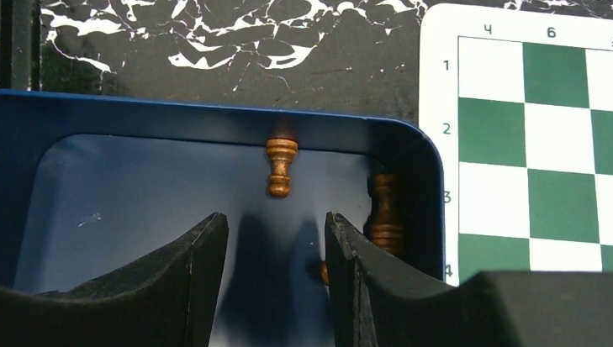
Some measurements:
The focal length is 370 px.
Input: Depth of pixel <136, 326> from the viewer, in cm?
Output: It's roughly 6.1 cm from the lens.
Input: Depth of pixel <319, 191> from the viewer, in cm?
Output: It's roughly 18.5 cm from the lens.
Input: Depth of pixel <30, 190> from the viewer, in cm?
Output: It's roughly 17.3 cm from the lens.
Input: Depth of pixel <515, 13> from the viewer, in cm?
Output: It's roughly 21.7 cm from the lens.
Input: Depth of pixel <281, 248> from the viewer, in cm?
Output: It's roughly 17.8 cm from the lens.
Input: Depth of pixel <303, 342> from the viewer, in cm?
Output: It's roughly 17.0 cm from the lens.
